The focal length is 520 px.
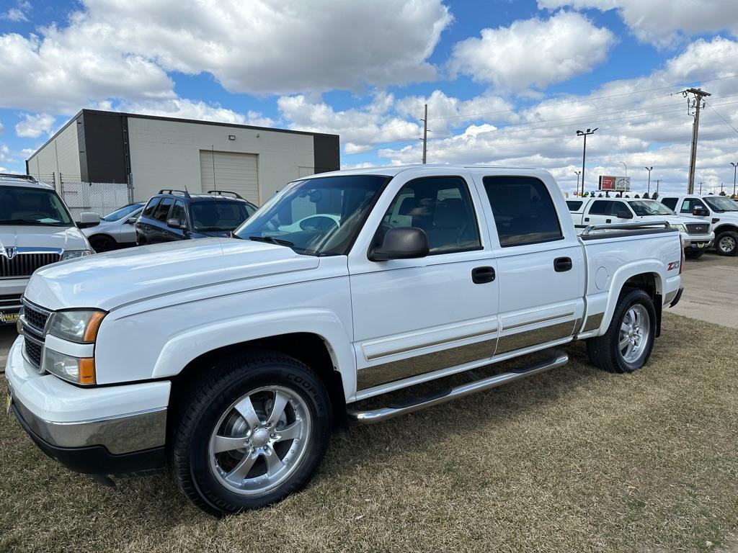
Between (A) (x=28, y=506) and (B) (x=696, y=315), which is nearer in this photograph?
(A) (x=28, y=506)

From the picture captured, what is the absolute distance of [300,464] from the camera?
9.59 ft

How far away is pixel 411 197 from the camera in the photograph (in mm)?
3416

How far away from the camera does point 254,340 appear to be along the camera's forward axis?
2.71 m

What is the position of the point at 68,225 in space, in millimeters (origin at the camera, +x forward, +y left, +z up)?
(6980, 4044, 694)

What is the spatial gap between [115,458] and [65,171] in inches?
1467

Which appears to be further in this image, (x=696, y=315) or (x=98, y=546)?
(x=696, y=315)

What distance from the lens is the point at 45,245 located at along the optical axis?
5977mm

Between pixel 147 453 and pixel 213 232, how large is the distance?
21.3 ft

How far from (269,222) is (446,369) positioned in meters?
1.63

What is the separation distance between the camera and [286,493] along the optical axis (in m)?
2.88

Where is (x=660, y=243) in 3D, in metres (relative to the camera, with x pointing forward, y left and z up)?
(5.00, -2.81, 0.32)

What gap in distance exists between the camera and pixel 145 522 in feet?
8.89

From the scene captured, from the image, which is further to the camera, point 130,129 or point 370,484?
point 130,129

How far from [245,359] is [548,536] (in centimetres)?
178

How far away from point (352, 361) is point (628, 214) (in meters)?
13.5

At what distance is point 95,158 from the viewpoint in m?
27.1

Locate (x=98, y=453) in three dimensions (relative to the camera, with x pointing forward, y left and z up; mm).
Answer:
(2330, 1217, -796)

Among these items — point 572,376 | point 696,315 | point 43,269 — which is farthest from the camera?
point 696,315

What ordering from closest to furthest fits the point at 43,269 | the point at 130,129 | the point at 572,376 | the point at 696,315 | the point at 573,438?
the point at 43,269, the point at 573,438, the point at 572,376, the point at 696,315, the point at 130,129

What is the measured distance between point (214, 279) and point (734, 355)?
569 cm

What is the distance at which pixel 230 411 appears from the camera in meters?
2.69

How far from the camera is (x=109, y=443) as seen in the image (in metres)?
2.34
